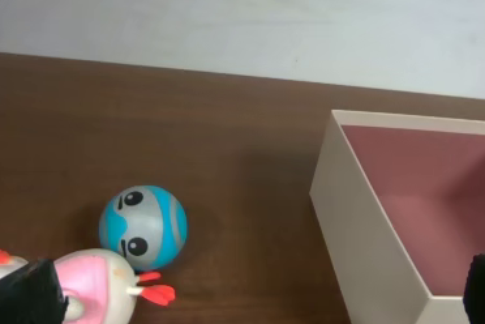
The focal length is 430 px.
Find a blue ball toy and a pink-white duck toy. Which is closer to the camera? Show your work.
Blue ball toy: at (144, 224), depth ≈ 27.0 cm
Pink-white duck toy: at (91, 294), depth ≈ 23.0 cm
Comparison: 23.0 < 27.0
Answer: pink-white duck toy
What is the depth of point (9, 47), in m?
0.573
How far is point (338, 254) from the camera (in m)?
0.330
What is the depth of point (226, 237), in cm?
34.4
